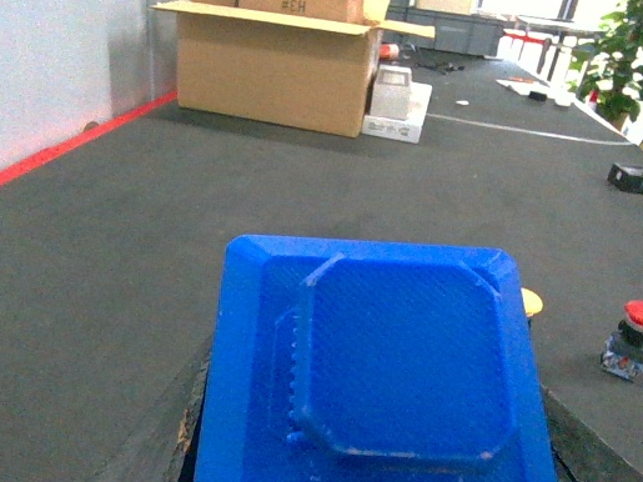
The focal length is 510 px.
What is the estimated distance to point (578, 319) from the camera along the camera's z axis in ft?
2.086

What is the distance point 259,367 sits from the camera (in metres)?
0.067

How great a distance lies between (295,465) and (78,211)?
76.6 cm

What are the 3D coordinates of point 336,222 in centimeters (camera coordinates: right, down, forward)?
(2.3, -2.9, 80.8)

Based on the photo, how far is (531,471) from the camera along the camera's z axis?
0.213 feet

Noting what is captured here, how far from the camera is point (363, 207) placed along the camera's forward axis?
2.850 ft

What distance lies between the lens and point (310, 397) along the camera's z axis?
6.2 centimetres

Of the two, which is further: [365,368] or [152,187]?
[152,187]

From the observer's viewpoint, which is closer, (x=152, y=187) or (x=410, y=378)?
(x=410, y=378)

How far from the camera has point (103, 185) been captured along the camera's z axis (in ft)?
2.707

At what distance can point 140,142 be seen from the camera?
1.018 meters

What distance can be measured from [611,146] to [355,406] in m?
1.625

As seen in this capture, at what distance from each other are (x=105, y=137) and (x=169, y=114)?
0.734 feet

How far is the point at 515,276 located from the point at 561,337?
0.587 metres

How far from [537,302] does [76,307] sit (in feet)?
1.586

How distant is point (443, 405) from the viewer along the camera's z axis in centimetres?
6.5

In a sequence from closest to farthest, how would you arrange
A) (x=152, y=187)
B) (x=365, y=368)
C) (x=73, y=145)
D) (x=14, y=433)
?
(x=365, y=368)
(x=14, y=433)
(x=152, y=187)
(x=73, y=145)

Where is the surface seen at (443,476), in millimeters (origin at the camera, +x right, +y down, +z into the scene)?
(15, 29, 62)

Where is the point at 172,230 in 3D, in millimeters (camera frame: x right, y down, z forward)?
(-214, -15, 722)

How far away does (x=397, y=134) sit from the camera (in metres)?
1.231

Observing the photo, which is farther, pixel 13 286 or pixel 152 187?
pixel 152 187

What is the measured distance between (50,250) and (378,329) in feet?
2.207

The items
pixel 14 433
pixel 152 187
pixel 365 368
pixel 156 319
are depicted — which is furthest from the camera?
pixel 152 187
